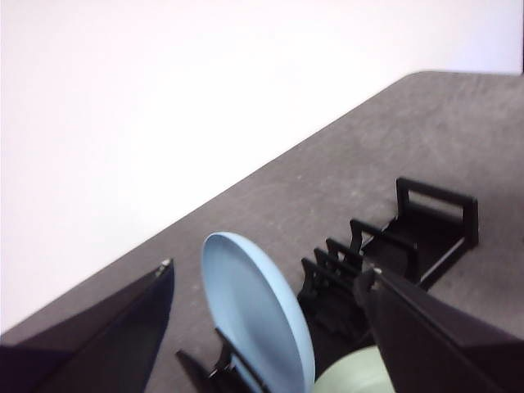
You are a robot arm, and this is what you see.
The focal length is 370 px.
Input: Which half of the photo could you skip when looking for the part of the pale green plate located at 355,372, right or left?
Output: Left.
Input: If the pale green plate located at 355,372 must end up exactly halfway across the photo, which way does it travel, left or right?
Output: Left.
